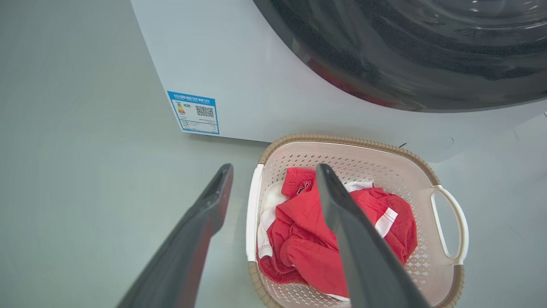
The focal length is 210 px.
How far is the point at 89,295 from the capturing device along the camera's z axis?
0.279 m

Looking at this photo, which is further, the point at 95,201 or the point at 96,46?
the point at 96,46

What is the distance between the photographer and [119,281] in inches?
11.69

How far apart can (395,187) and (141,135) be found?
48.9 cm

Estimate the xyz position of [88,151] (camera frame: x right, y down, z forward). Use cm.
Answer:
(-35.0, -2.0, 37.7)

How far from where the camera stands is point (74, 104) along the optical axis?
41.1 cm

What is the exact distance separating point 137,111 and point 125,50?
0.194 meters

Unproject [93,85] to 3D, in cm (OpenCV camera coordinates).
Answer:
(-39.9, -16.8, 43.9)

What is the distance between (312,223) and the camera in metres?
0.278

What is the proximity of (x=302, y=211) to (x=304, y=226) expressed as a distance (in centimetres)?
1.9

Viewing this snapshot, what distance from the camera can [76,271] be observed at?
28.9 cm

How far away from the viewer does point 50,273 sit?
0.279 metres

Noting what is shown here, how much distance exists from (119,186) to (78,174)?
0.077m

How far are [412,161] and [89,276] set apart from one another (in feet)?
1.695

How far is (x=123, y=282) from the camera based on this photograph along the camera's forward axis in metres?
0.298

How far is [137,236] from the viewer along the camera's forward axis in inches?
13.07

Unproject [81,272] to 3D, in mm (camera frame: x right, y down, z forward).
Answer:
(-288, 164, 291)

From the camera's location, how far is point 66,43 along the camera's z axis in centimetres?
46.8

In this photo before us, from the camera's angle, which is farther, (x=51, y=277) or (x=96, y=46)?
(x=96, y=46)

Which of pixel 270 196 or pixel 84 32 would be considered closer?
pixel 270 196

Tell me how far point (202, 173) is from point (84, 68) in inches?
14.96
